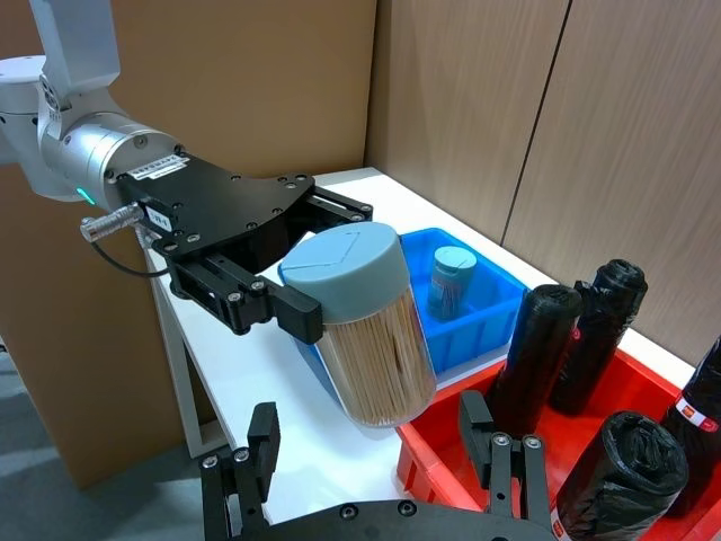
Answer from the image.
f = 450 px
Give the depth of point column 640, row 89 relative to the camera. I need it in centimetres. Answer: approximately 49.5 centimetres
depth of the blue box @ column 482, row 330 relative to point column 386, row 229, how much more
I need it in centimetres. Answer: approximately 29.7 centimetres
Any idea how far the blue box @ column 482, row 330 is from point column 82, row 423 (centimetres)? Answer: approximately 84.6 centimetres
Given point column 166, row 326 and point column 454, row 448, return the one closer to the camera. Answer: point column 454, row 448
